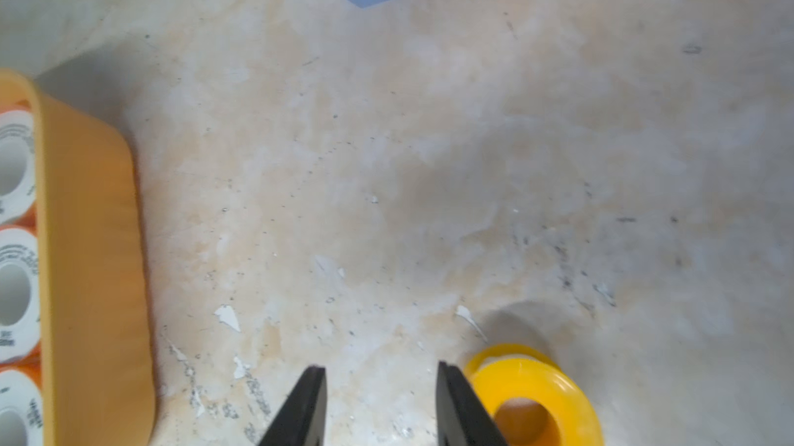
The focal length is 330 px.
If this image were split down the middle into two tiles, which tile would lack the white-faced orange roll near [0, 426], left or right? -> Right
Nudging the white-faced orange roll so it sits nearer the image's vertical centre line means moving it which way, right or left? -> Right
